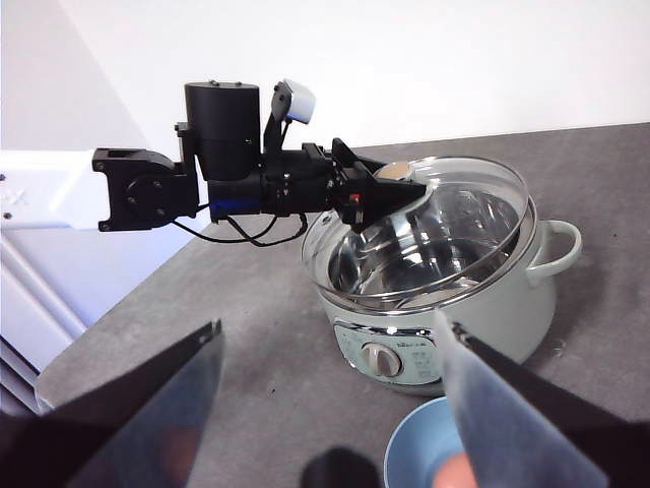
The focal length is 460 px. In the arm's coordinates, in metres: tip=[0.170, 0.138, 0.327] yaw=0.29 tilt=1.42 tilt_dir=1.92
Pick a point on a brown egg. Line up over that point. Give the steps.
Brown egg: pixel (454, 473)
Spot straight below the gripper: below the image
Offset right in the image ≈ 0.014 m
Offset up in the image ≈ 0.122 m
Image right, in the arm's axes = (cos(yaw), sin(yaw)) = (cos(0.29), sin(0.29)) = (0.958, 0.286)
Image up, in the arm's axes = (-sin(yaw), cos(yaw)) = (-0.286, 0.958)
Move = offset right × image right + offset up × image up = 0.014 × (0.958, 0.286) + 0.122 × (-0.286, 0.958) = (-0.021, 0.121) m
Goal = tip + move = (0.170, 0.138) + (-0.021, 0.121) = (0.149, 0.259) m
Distance to move = √((-0.021)² + 0.121²) = 0.123 m
Lined up to begin with (within 0.02 m)? 0.123 ≥ 0.02, so no
